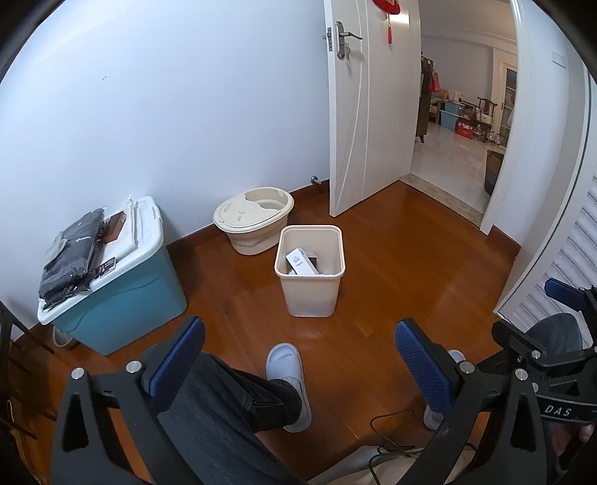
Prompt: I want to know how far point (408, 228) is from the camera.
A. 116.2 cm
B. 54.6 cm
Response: A.

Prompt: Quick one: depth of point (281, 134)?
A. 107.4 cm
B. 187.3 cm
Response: A.

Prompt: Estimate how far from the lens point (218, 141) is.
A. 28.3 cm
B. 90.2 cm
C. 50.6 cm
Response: B.

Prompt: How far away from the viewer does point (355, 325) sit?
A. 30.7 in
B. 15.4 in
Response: A.

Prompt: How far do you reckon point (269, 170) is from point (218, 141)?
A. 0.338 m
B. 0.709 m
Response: A.

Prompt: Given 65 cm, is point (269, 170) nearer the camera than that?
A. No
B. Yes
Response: A.

